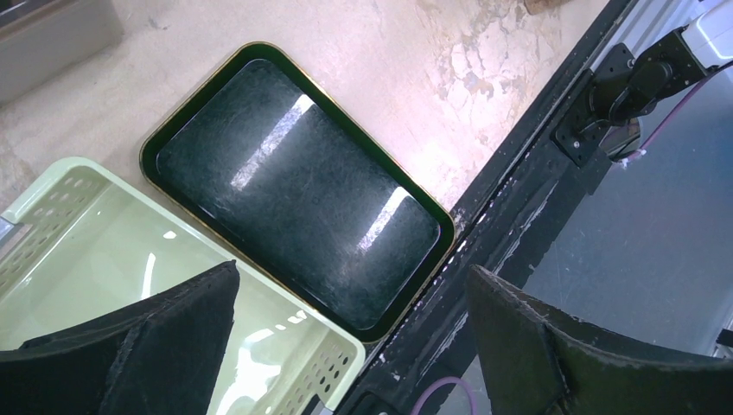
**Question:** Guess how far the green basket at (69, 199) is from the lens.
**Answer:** ~29.8 centimeters

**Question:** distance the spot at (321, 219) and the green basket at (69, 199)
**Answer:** ~22.2 centimeters

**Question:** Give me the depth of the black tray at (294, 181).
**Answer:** ~40.2 centimeters

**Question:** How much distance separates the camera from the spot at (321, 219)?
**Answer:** ~41.2 centimeters

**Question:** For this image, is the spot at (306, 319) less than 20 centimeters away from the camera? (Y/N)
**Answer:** N

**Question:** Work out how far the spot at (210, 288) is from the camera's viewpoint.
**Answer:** ~11.9 centimeters

